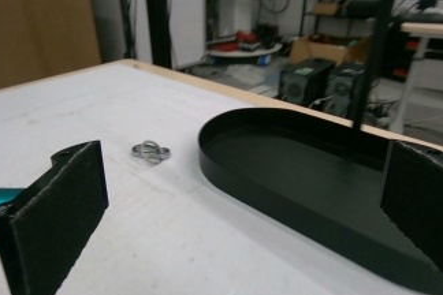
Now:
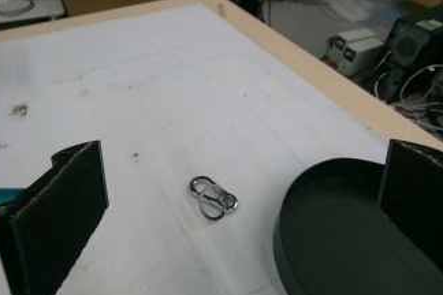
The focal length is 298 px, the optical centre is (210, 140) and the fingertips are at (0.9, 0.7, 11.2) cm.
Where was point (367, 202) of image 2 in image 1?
[264, 137]
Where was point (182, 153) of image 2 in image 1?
[123, 138]
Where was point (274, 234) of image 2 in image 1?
[199, 158]
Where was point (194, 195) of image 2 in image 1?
[136, 155]
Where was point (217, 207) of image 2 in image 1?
[155, 157]
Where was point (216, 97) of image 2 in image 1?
[143, 107]
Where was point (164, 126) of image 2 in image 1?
[105, 128]
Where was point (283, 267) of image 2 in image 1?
[212, 167]
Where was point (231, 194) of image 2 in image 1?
[164, 147]
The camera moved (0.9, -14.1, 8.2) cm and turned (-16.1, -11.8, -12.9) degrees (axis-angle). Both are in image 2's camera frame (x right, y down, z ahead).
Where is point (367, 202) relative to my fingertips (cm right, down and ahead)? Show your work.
Match in image 1: (264, 137)
Lens distortion: small
With the camera's turn undone = (264, 137) rotated by (16.1, 11.8, 12.9) degrees = (343, 69)
Parallax in y = 69 - 202 = -133 px
Pixels from centre = 69 - 140 = -71 px
Depth = (focal length * move down - pixels from centre * move ahead) / parallax = (298 * (-14.1) - (-71) * 8.2) / (-133) = (-4201.8 - (-582.2)) / (-133) = -3619.6 / (-133) = 27.2 cm
Right of the camera ~ 14.4 cm
Down from the camera ~ 5.8 cm
From the fingertips = (right, down, depth) - fingertips = (14.4, 5.8, 27.2) - (0.9, 0.7, 11.2) = (13.5, 5.1, 16.0) cm
Between the fingers? no
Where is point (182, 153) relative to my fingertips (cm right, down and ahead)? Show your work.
Match in image 1: (123, 138)
Lens distortion: small
With the camera's turn undone = (123, 138) rotated by (16.1, 11.8, 12.9) degrees = (196, 41)
Parallax in y = 41 - 153 = -112 px
Pixels from centre = 41 - 140 = -99 px
Depth = (focal length * move down - pixels from centre * move ahead) / parallax = (298 * (-14.1) - (-99) * 8.2) / (-112) = (-4201.8 - (-811.8)) / (-112) = -3390 / (-112) = 30.3 cm
Right of the camera = (x - centre x) * depth / focal length = (182 - 210) * 30.3 / 298 = -2.8 cm
Down from the camera = (y - centre y) * depth / focal length = (153 - 140) * 30.3 / 298 = 1.3 cm
From the fingertips = (right, down, depth) - fingertips = (-2.8, 1.3, 30.3) - (0.9, 0.7, 11.2) = (-3.7, 0.6, 19.1) cm
Between the fingers? no
